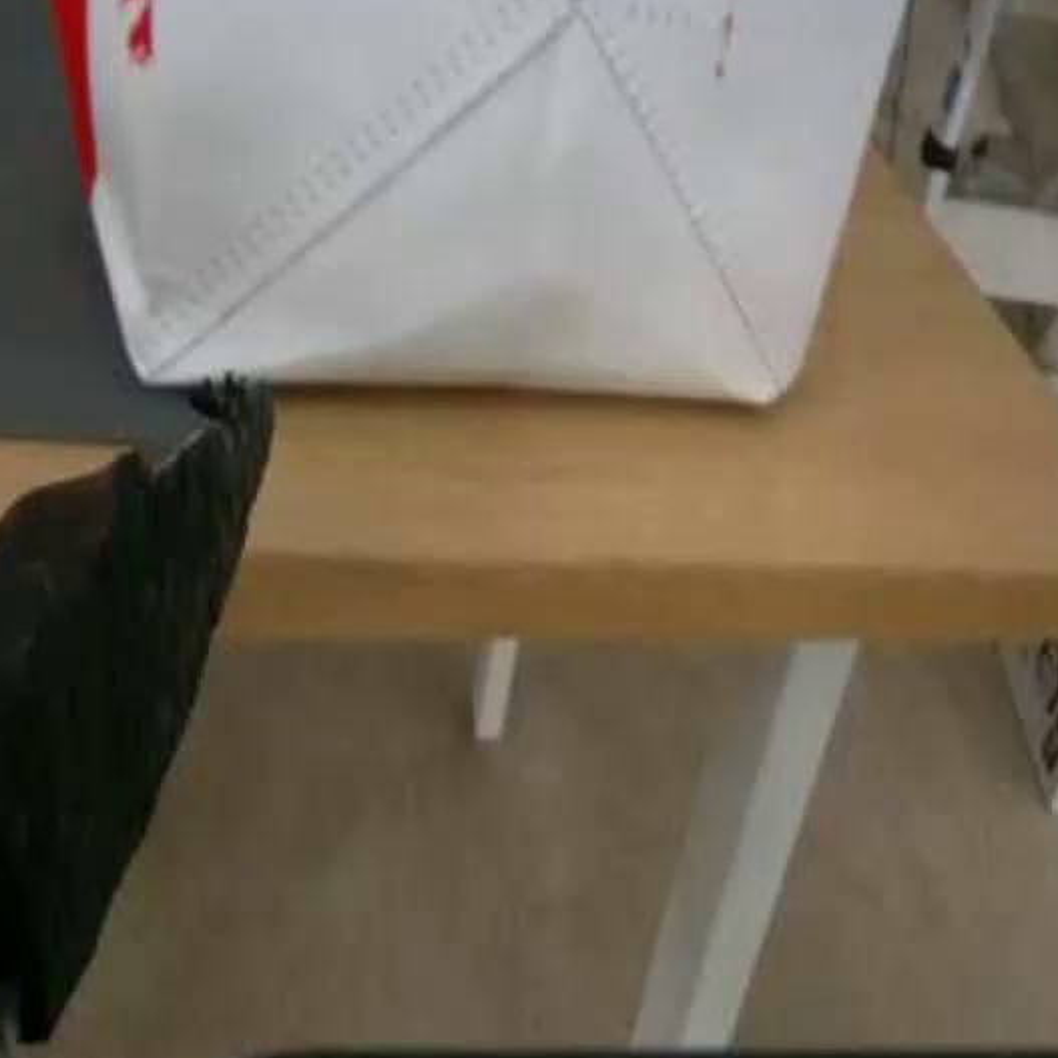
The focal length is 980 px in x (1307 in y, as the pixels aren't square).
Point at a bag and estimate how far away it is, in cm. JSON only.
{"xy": [476, 5], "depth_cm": 25.2}
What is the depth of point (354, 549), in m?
0.274
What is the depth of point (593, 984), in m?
1.127
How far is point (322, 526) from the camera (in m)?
0.276
